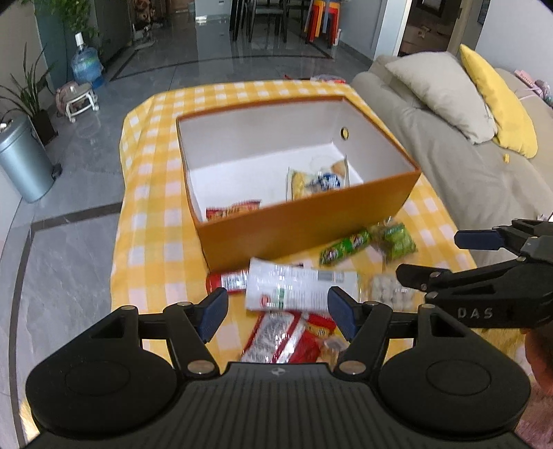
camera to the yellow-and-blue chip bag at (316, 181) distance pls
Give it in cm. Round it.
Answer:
36 cm.
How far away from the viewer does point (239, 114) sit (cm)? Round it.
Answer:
37 cm.
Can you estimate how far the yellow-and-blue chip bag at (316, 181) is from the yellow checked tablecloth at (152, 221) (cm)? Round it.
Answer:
25 cm.
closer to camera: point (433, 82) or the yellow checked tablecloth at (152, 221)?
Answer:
The yellow checked tablecloth at (152, 221).
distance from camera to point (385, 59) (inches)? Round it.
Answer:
31 in.
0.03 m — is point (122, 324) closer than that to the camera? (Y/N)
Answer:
N.
